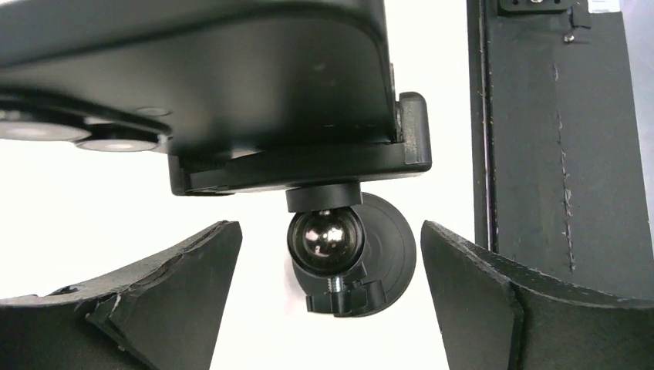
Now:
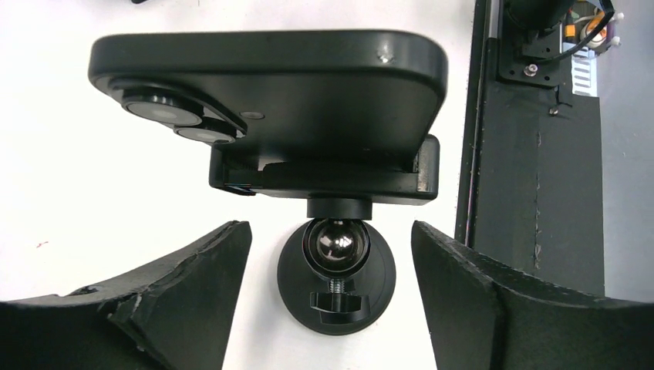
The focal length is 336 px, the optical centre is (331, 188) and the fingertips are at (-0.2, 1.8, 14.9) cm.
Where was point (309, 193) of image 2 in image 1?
[285, 185]
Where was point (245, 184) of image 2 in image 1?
[211, 187]
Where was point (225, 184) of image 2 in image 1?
[189, 191]
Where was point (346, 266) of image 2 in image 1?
[340, 261]
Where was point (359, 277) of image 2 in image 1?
[375, 258]
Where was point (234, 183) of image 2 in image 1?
[198, 188]
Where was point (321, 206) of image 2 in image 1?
[300, 198]
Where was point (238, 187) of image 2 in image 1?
[209, 190]
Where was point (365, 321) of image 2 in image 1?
[382, 306]
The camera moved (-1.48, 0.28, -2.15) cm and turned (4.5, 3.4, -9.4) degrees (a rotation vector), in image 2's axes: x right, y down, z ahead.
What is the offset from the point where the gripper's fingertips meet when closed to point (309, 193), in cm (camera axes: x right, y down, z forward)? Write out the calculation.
In image 1: (285, 185)
Lens distortion: small
With the camera's turn undone = (285, 185) rotated by (-4.5, -3.4, 9.4) degrees = (263, 202)
Parallax in x = 263 - 309 = -46 px
Pixels from centre = 263 - 331 = -68 px
Depth = (focal length × move right - pixels from centre × move ahead) / parallax = (336 × (-1.48) - (-68) × (-2.15)) / (-46) = (-497.28 - 146.2) / (-46) = -643.48 / (-46) = 14.0 cm
Right of the camera = (x - centre x) × depth / focal length = (309 - 331) × 14.0 / 336 = -0.9 cm
Down from the camera = (y - centre y) × depth / focal length = (193 - 188) × 14.0 / 336 = 0.2 cm
Offset = (right, down, depth) - fingertips = (-0.9, 0.2, 14.0) - (-0.2, 1.8, 14.9) = (-0.7, -1.6, -0.9) cm
If I closed now, would that point be between the fingertips? maybe
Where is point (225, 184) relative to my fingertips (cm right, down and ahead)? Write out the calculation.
In image 1: (189, 191)
Lens distortion: small
With the camera's turn undone = (189, 191) rotated by (-4.5, -3.4, 9.4) degrees = (164, 192)
Parallax in x = 164 - 225 = -61 px
Pixels from centre = 164 - 331 = -167 px
Depth = (focal length × move right - pixels from centre × move ahead) / parallax = (336 × (-1.48) - (-167) × (-2.15)) / (-61) = (-497.28 - 359.05) / (-61) = -856.33 / (-61) = 14.0 cm
Right of the camera = (x - centre x) × depth / focal length = (225 - 331) × 14.0 / 336 = -4.4 cm
Down from the camera = (y - centre y) × depth / focal length = (184 - 188) × 14.0 / 336 = -0.2 cm
Offset = (right, down, depth) - fingertips = (-4.4, -0.2, 14.0) - (-0.2, 1.8, 14.9) = (-4.2, -2.0, -0.9) cm
If I closed now, would that point be between the fingertips? no
